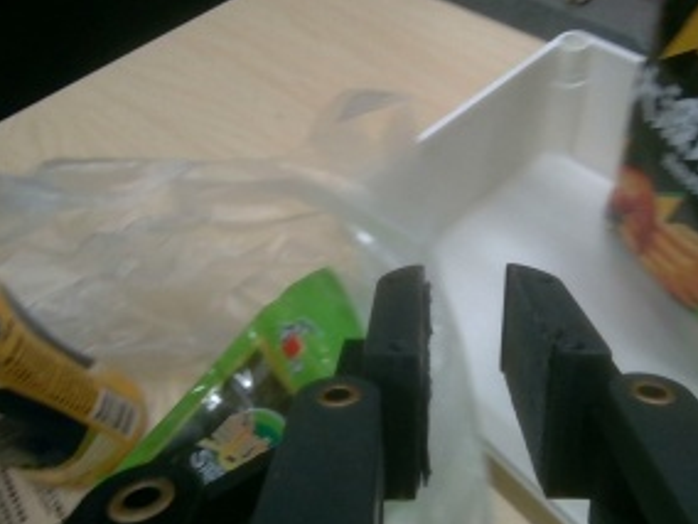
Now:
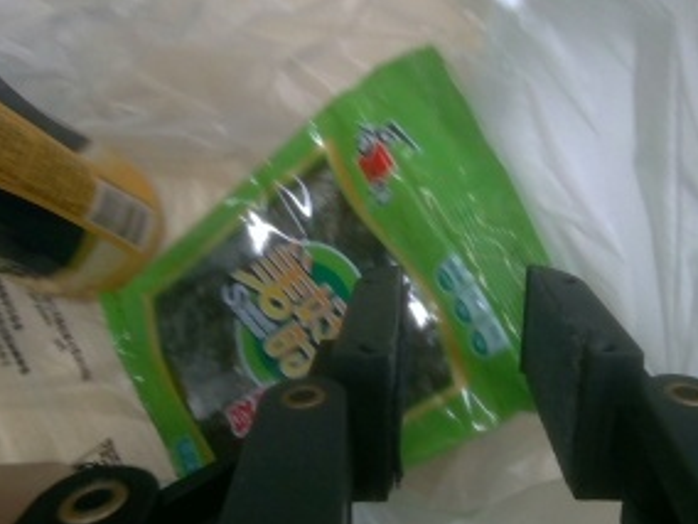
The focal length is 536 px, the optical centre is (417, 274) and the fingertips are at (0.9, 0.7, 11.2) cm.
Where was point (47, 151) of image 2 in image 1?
[68, 370]
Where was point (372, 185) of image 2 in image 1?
[291, 362]
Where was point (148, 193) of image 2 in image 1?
[136, 393]
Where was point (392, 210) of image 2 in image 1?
[304, 376]
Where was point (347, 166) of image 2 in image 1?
[274, 352]
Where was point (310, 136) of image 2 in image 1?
[249, 335]
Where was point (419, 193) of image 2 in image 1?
[320, 362]
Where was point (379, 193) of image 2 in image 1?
[296, 366]
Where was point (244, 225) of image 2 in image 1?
[206, 404]
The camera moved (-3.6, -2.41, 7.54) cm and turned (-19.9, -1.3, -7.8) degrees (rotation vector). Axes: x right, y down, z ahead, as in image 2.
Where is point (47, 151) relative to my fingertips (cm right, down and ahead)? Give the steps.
Same point in image 1: (68, 370)
Lens distortion: small
With the camera's turn undone = (68, 370) rotated by (19.9, 1.3, 7.8) degrees = (83, 135)
Disparity in x = 83 - 47 = 36 px
Pixels from centre = 83 - 417 = -334 px
Depth = (focal length × move right - pixels from centre × move ahead) / disparity = (536 × (-3.6) - (-334) × 7.54) / 36 = (-1929.6 - (-2518.36)) / 36 = 588.76 / 36 = 16.4 cm
Right of the camera = (x - centre x) × depth / focal length = (47 - 417) × 16.4 / 536 = -11.3 cm
Down from the camera = (y - centre y) × depth / focal length = (151 - 274) × 16.4 / 536 = -3.8 cm
Offset = (right, down, depth) - fingertips = (-11.3, -3.8, 16.4) - (0.9, 0.7, 11.2) = (-12.2, -4.5, 5.2) cm
Would closing now pinch that exact spot? no
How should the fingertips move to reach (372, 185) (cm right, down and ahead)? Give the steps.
Same point in image 1: (291, 362)
Lens distortion: small
With the camera's turn undone = (291, 362) rotated by (19.9, 1.3, 7.8) degrees = (305, 157)
Disparity in x = 305 - 372 = -67 px
Pixels from centre = 305 - 417 = -112 px
Depth = (focal length × move right - pixels from centre × move ahead) / disparity = (536 × (-3.6) - (-112) × 7.54) / (-67) = (-1929.6 - (-844.48)) / (-67) = -1085.12 / (-67) = 16.2 cm
Right of the camera = (x - centre x) × depth / focal length = (372 - 417) × 16.2 / 536 = -1.4 cm
Down from the camera = (y - centre y) × depth / focal length = (185 - 274) × 16.2 / 536 = -2.7 cm
Offset = (right, down, depth) - fingertips = (-1.4, -2.7, 16.2) - (0.9, 0.7, 11.2) = (-2.3, -3.4, 5.0) cm
Would closing now pinch that exact spot? no
